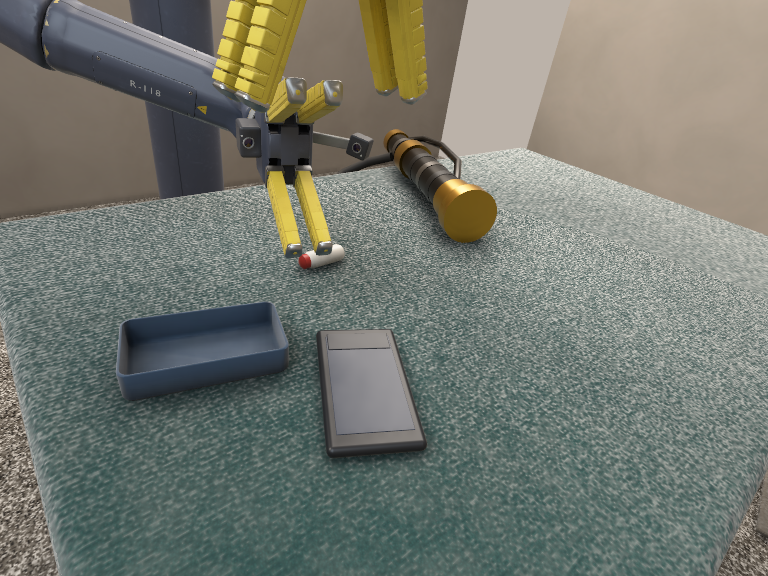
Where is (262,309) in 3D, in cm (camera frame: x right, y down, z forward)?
(-14.5, 2.6, 53.1)

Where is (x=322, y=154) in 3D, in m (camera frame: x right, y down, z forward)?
(-0.419, -0.910, 3.040)

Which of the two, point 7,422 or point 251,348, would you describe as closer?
point 251,348

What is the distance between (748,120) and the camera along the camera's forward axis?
5.786ft

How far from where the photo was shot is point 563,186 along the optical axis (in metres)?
1.168

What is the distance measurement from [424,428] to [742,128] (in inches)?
82.06

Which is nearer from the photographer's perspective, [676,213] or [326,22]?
[676,213]

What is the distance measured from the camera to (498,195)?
3.433 ft

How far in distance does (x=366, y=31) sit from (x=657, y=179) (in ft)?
7.102

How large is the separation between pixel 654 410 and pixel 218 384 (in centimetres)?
48.0

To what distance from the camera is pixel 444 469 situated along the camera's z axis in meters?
0.407

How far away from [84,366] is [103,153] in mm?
2190

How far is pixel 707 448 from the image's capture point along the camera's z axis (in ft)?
1.535

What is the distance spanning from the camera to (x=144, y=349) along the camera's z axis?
1.586 ft

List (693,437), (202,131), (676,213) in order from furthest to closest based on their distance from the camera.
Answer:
(676,213) > (202,131) > (693,437)

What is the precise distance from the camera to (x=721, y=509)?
1.338 ft

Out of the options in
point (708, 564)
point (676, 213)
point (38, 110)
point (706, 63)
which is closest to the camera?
point (708, 564)

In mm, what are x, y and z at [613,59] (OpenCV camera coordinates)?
(1064, -1059, 2068)

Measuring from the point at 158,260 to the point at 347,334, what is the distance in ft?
1.027

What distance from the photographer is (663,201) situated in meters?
1.168

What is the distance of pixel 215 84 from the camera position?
28.4 cm

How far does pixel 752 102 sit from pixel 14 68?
2980 mm
